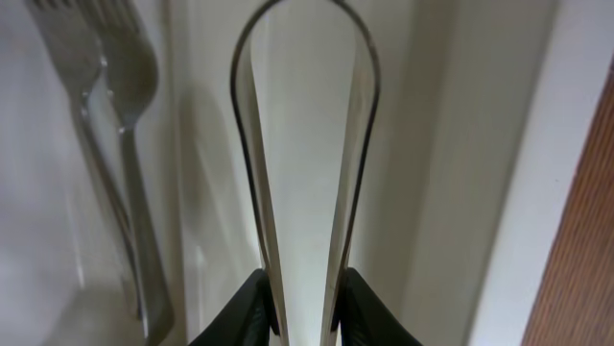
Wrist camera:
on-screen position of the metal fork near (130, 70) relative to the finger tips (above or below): above
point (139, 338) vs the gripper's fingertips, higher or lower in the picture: lower
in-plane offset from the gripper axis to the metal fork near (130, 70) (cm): left: 7.9, up: 5.3
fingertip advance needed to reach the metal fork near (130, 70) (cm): 7.5
